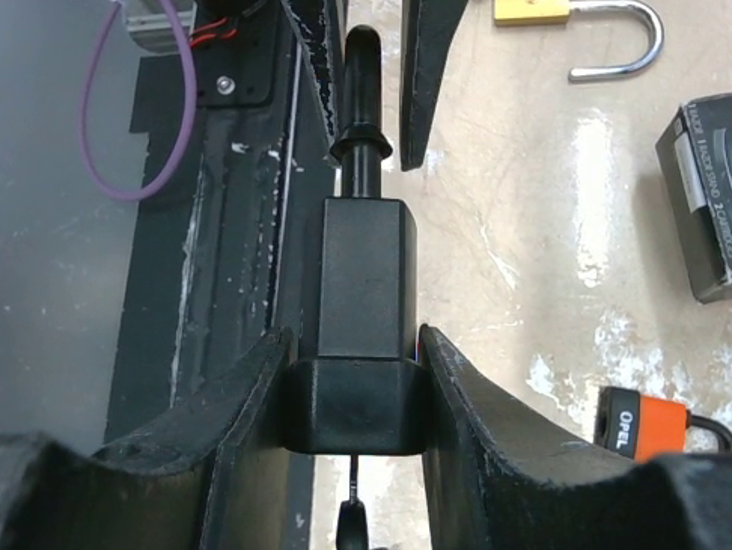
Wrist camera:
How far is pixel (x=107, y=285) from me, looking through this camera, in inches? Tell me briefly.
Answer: Seen from the camera, pixel (x=107, y=285) lies at a depth of 17.1 in.
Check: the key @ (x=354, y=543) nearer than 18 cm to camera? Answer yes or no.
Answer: Yes
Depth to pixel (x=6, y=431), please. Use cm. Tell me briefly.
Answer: From where the picture was taken, pixel (x=6, y=431) is about 42.6 cm away.
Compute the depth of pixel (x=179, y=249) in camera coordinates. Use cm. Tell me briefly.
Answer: Measured from the camera, pixel (x=179, y=249) is 42.8 cm away.
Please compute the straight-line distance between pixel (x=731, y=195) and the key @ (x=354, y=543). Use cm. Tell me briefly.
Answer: Between pixel (x=731, y=195) and the key @ (x=354, y=543), the distance is 26.9 cm.
